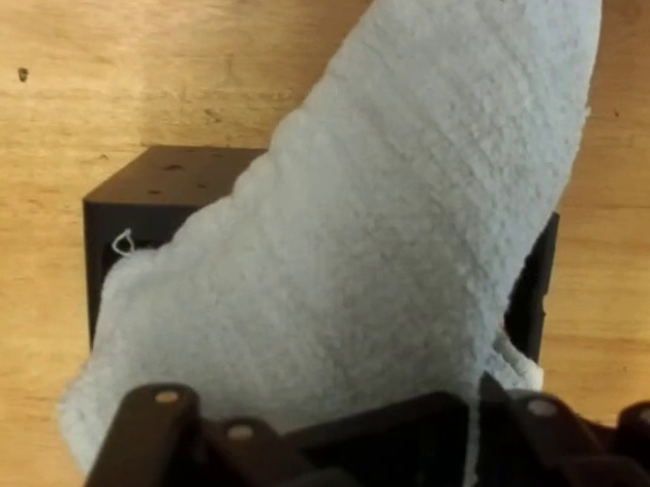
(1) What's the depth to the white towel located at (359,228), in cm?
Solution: approx. 14.2 cm
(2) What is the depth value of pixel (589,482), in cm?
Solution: approx. 9.7 cm
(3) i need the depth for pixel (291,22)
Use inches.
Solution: approx. 12.3 in
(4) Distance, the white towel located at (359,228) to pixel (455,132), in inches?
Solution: approx. 1.0 in
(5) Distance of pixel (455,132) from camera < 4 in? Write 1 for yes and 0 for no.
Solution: 0
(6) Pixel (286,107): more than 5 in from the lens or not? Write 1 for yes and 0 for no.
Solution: 1
